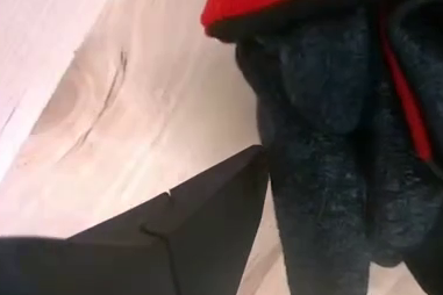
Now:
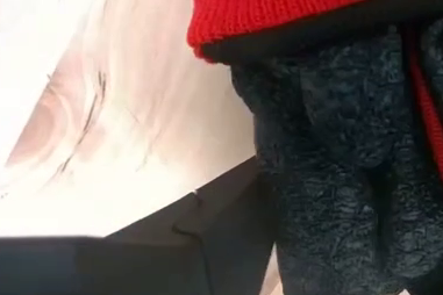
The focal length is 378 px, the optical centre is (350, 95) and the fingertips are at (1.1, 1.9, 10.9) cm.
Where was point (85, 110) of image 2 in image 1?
[107, 86]
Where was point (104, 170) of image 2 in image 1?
[121, 142]
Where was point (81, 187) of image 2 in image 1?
[100, 157]
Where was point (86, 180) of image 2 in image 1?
[104, 151]
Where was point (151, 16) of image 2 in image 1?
[172, 1]
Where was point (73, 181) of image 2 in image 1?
[92, 152]
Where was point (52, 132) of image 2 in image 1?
[75, 105]
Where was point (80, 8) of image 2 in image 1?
out of view
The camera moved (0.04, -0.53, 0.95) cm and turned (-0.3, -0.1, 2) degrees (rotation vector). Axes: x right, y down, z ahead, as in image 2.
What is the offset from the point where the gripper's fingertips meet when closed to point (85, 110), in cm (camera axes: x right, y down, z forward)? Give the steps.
In image 1: (107, 86)
Lens distortion: small
With the camera's turn undone = (107, 86) rotated by (0.3, 0.1, -2) degrees = (108, 92)
Shift in x = 108 − 85 = 23 px
Pixels from centre = 108 − 350 = -242 px
Depth = (focal length × move right − pixels from centre × move ahead) ÷ shift = (378 × 0.04 − (-242) × 0.95) ÷ 23 = (15.12 − (-229.9)) ÷ 23 = 245.02 ÷ 23 = 10.7 cm
Right of the camera = (x − centre x) × depth ÷ focal length = (85 − 350) × 10.7 ÷ 378 = -7.5 cm
Down from the camera = (y − centre y) × depth ÷ focal length = (110 − 95) × 10.7 ÷ 378 = 0.4 cm
From the fingertips = (right, down, depth) − fingertips = (-7.5, 0.4, 10.7) − (1.1, 1.9, 10.9) = (-8.6, -1.5, -0.2) cm
Between the fingers? no
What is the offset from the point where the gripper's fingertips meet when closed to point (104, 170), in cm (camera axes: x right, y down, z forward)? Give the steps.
In image 1: (121, 142)
Lens distortion: small
With the camera's turn undone = (121, 142) rotated by (0.3, 0.1, -2) degrees = (124, 148)
Shift in y = 148 − 170 = -22 px
Pixels from centre = 148 − 95 = 53 px
Depth = (focal length × move down − pixels from centre × move ahead) ÷ shift = (378 × (-0.53) − 53 × 0.95) ÷ (-22) = (-200.34 − 50.35) ÷ (-22) = -250.69 ÷ (-22) = 11.4 cm
Right of the camera = (x − centre x) × depth ÷ focal length = (104 − 350) × 11.4 ÷ 378 = -7.4 cm
Down from the camera = (y − centre y) × depth ÷ focal length = (170 − 95) × 11.4 ÷ 378 = 2.3 cm
From the fingertips = (right, down, depth) − fingertips = (-7.4, 2.3, 11.4) − (1.1, 1.9, 10.9) = (-8.5, 0.4, 0.5) cm
Between the fingers? no
